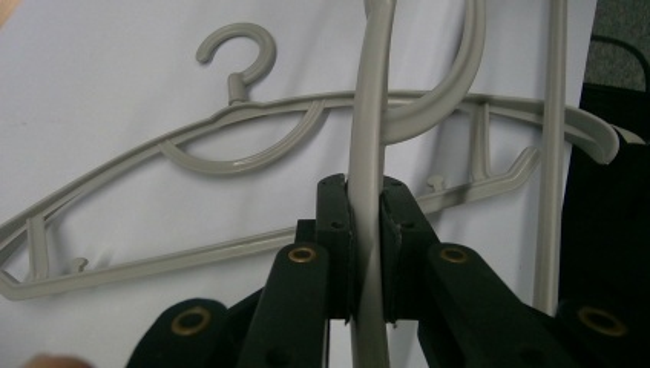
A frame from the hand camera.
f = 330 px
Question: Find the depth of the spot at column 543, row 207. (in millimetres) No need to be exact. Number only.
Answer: 185

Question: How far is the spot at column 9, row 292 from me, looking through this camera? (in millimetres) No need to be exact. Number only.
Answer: 209

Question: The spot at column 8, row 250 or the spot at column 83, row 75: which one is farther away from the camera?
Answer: spot at column 83, row 75

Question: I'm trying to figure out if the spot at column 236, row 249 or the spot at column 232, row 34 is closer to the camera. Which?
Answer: spot at column 236, row 249

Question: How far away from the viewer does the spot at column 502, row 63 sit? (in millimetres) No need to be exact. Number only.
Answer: 219

